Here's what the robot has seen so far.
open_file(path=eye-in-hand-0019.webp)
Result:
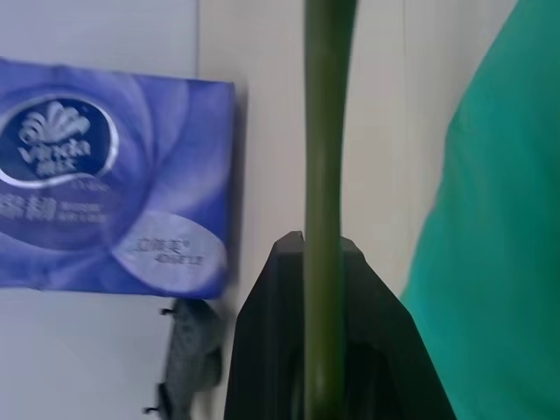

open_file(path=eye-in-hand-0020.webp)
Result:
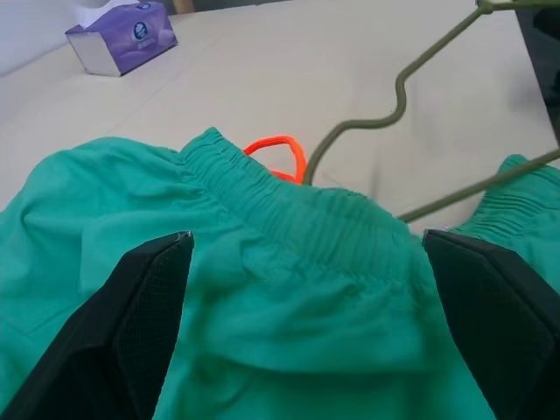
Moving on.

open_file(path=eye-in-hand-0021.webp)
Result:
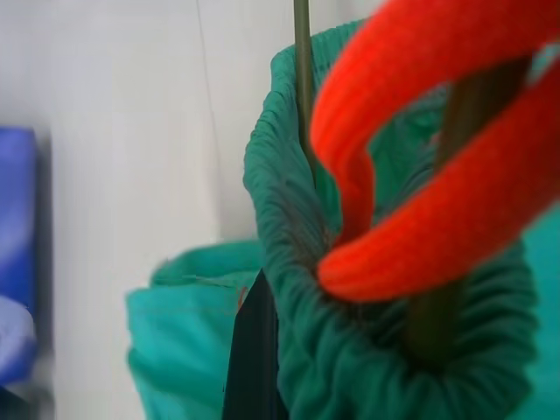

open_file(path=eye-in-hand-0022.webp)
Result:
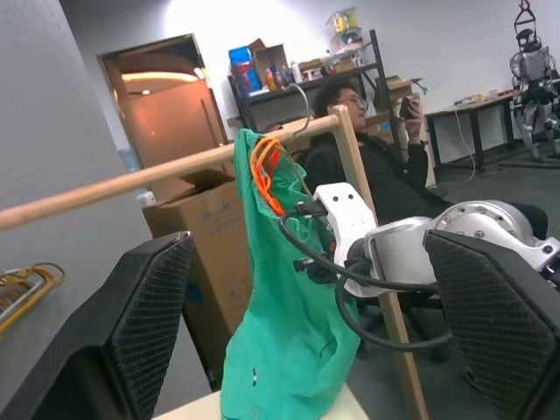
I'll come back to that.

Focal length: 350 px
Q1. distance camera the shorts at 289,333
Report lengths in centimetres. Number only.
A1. 41.5

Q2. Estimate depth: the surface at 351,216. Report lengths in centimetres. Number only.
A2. 33.8

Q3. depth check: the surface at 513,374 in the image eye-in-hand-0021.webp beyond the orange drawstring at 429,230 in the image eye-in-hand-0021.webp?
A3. Yep

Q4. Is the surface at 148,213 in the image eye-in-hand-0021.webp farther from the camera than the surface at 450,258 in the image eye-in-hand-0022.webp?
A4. Yep

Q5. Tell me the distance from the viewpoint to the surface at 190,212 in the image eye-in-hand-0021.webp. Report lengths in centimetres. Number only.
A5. 24.7

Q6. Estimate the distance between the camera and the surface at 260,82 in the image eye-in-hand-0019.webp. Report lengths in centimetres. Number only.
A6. 38.1

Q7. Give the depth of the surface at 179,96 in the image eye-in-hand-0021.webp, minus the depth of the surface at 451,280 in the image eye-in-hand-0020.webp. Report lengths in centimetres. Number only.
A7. 17.5

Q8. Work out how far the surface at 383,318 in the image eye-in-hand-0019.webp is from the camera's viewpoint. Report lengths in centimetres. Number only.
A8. 6.6

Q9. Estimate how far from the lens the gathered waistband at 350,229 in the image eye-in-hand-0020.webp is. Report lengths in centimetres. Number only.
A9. 10.9

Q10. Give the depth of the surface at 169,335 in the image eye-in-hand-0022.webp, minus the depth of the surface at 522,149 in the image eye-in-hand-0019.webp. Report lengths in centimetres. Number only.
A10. -5.4

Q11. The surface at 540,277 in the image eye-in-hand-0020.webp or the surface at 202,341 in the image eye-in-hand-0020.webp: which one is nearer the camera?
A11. surface at 540,277 in the image eye-in-hand-0020.webp

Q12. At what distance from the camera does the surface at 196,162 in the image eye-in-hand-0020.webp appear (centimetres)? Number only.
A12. 15.5

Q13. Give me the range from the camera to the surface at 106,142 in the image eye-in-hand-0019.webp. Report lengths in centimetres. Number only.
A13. 37.0

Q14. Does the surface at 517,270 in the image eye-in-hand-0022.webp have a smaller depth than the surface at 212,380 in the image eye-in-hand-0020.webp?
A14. Yep

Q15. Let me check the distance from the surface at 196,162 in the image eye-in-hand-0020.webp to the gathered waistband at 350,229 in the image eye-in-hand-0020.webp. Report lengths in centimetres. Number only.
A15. 8.0

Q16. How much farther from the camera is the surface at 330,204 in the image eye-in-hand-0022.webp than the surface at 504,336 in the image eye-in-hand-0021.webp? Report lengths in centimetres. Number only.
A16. 25.4

